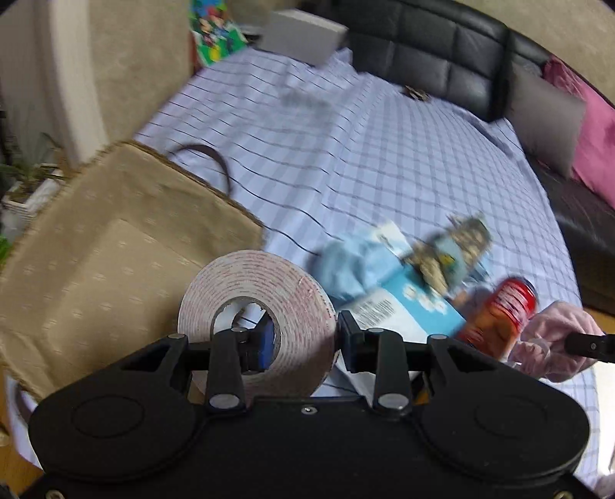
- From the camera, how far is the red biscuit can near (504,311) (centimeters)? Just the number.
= 27.5
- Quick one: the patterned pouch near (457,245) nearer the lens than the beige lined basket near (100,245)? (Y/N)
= N
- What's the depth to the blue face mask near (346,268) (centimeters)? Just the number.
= 31.4
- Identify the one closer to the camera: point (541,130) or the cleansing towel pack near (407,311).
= cleansing towel pack near (407,311)
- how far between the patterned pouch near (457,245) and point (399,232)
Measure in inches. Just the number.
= 3.2
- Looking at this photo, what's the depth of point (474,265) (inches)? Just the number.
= 14.1
